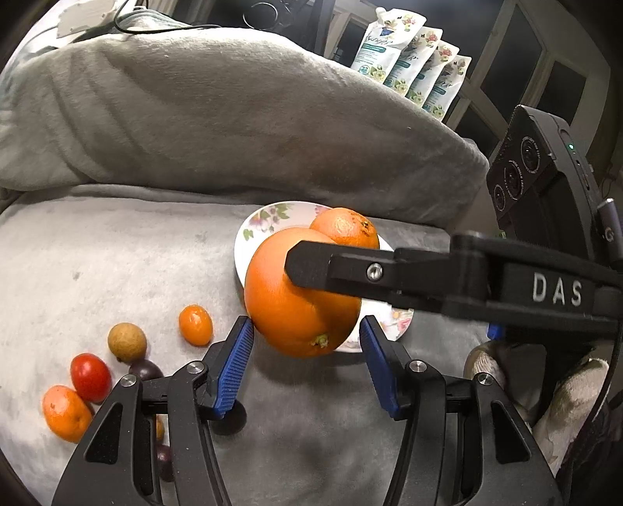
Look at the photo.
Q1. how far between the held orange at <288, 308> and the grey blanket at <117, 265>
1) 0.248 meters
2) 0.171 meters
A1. 2

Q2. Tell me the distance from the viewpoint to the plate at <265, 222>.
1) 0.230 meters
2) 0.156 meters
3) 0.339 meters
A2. 1

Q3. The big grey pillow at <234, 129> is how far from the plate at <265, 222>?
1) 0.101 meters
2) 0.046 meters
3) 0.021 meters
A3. 1

